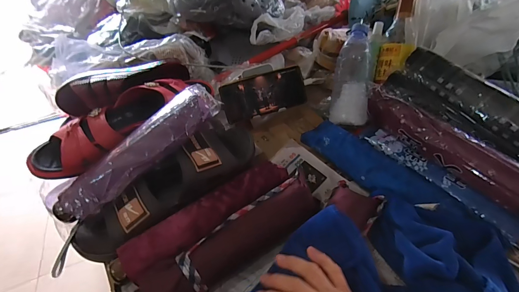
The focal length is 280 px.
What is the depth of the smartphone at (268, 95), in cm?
54.3
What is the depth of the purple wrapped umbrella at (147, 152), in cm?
41.3
